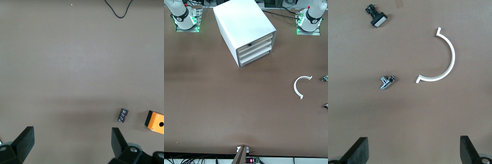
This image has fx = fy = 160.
Guess how far the spot at pixel [370, 44] is from the lens. Answer in millimeters. Digits only. Answer: 533
How far away from the viewer does the spot at pixel [449, 130] sit in millimeters? Digits only. Answer: 578
I'm trying to tell which is farther from the camera, the spot at pixel [428, 16] or the spot at pixel [425, 140]. Answer: spot at pixel [425, 140]
distance camera the spot at pixel [415, 128]
Answer in millimeters. Digits only. Answer: 590
How far into the scene is the spot at pixel [332, 156], counting from the camera in millimeters? Digits only. Answer: 654
how far away is the spot at pixel [355, 26] from the camera in this shot
Answer in millimeters. Digits only. Answer: 523
If you stretched a string from the spot at pixel [449, 130] straight to the spot at pixel [370, 44], how long would it be in millimeters? Digits only. Answer: 415
